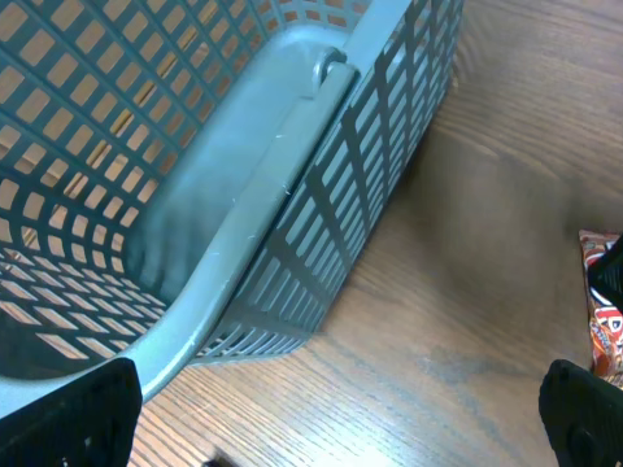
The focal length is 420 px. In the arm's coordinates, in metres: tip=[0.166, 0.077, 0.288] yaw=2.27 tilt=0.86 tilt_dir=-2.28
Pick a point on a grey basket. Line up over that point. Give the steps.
Grey basket: at (168, 140)
Where the gripper would land: (396, 402)
Offset right in the image ≈ -0.225 m
Offset up in the image ≈ 0.253 m
Image right, in the arm's axes = (cos(yaw), sin(yaw)) = (cos(2.27), sin(2.27)) = (-0.644, 0.765)
Image up, in the arm's axes = (-sin(yaw), cos(yaw)) = (-0.765, -0.644)
Move = offset right * image right + offset up * image up = -0.225 * (-0.644, 0.765) + 0.253 * (-0.765, -0.644) = (-0.049, -0.335) m
Target = tip + move = (0.166, 0.077) + (-0.049, -0.335) = (0.117, -0.258) m
Distance to move = sqrt((-0.049)^2 + (-0.335)^2) = 0.339 m
Lined up before the move (within 0.02 m)? 0.339 >= 0.02, so no
